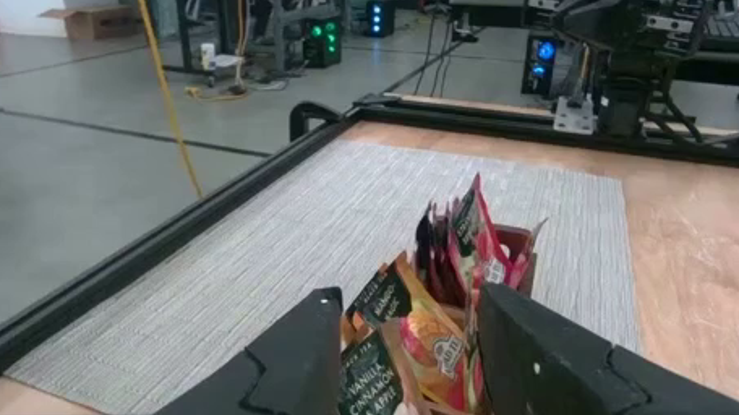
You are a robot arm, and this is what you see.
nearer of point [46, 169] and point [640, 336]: point [640, 336]
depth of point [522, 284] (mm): 335
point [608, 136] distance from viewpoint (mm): 698
